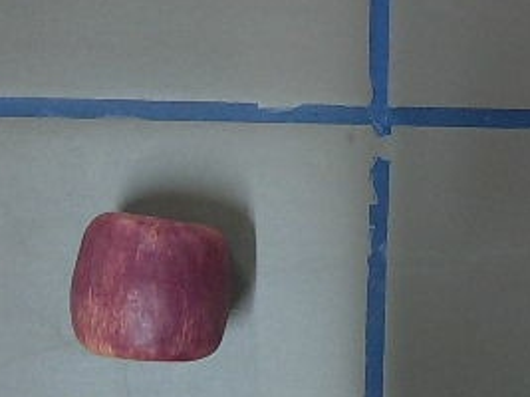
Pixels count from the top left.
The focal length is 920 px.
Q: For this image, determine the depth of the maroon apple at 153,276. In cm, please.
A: 42.6cm
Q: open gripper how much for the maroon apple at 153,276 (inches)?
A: 3.0in
